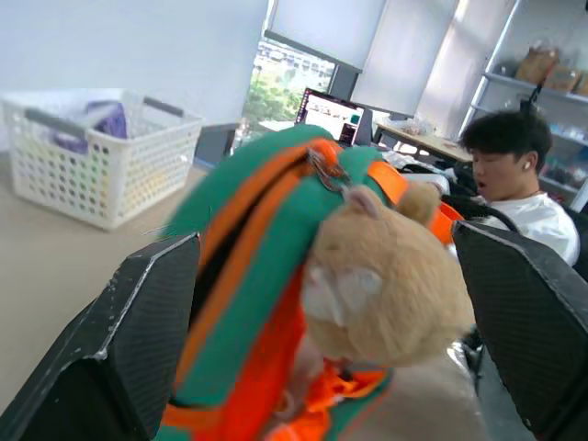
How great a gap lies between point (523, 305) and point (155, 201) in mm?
564

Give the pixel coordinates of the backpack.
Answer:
(258, 229)

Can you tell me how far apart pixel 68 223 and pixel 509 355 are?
513 millimetres

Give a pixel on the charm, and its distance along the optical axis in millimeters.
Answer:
(386, 277), 156 millimeters

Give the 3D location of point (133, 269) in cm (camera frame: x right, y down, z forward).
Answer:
(-3.2, 0.9, 7.1)

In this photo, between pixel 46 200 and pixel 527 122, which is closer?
pixel 46 200

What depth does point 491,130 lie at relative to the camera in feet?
2.93

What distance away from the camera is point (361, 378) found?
25.6 cm

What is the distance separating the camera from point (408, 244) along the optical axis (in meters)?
0.16

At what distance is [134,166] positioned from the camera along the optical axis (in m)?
0.45

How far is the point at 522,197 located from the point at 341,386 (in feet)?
2.89

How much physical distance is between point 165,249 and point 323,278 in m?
0.10

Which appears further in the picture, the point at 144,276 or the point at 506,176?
the point at 506,176

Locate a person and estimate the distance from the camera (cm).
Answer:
(514, 174), 89.9 cm

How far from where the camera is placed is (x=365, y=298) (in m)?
0.16

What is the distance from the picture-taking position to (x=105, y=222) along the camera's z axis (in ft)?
1.53

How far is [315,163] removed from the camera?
191 mm

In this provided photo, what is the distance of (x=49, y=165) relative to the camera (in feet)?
1.45

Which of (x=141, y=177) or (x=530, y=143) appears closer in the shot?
(x=141, y=177)

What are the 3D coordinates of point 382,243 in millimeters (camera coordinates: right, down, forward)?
(39, 10, 160)
